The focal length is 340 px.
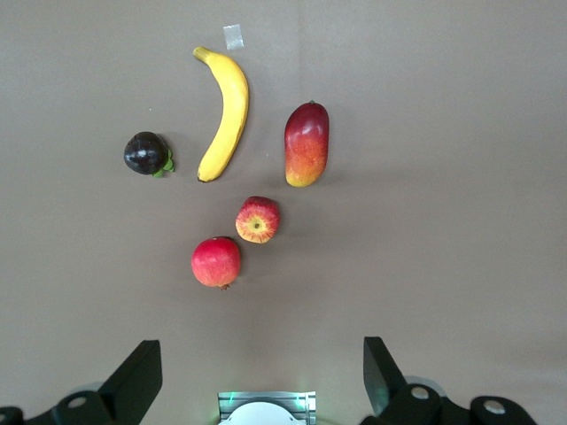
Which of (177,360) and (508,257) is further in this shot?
(177,360)

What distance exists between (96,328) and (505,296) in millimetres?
761

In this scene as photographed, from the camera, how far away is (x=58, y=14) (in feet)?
1.57

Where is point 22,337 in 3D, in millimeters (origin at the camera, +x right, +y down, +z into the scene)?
(-520, 240, 671)

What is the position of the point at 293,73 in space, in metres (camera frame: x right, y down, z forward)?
(0.011, -0.206, 0.496)

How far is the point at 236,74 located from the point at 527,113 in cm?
42.7

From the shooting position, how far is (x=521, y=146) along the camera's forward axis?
1.695 feet

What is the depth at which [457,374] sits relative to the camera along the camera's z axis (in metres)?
0.66

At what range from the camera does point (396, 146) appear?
1.719 feet

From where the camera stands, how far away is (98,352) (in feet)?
2.22

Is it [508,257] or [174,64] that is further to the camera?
[508,257]

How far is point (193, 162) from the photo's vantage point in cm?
54.4

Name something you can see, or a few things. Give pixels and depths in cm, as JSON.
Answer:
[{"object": "pomegranate", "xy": [215, 262], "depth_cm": 52.9}, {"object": "dark fruit", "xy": [146, 153], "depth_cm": 49.1}, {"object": "mango", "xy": [306, 143], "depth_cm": 47.1}]

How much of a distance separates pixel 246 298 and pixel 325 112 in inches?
13.84

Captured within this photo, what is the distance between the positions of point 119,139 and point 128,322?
0.35 meters

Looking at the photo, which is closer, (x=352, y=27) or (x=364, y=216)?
(x=352, y=27)

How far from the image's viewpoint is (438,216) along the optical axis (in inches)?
21.98

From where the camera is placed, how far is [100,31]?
485 millimetres
